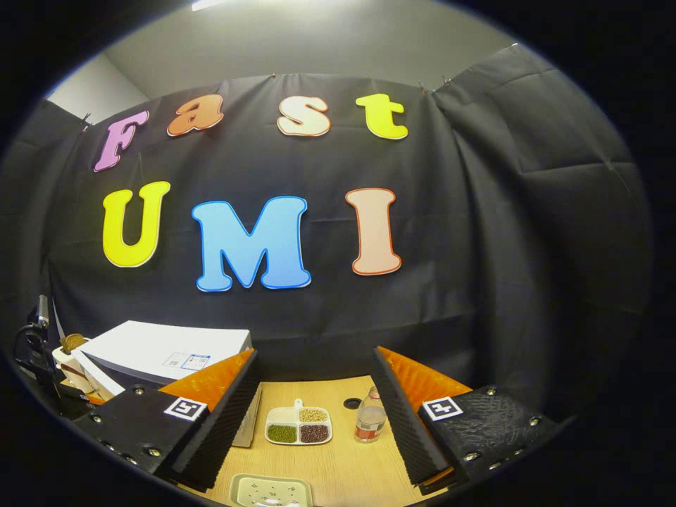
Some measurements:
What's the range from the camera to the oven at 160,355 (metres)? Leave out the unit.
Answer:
0.306
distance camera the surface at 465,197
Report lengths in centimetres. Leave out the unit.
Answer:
73.8
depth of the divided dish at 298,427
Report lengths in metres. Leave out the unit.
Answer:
0.374
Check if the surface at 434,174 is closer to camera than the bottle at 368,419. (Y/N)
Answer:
N.
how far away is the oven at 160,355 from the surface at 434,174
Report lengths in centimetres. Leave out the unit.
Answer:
102.7
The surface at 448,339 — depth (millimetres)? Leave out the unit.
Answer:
712
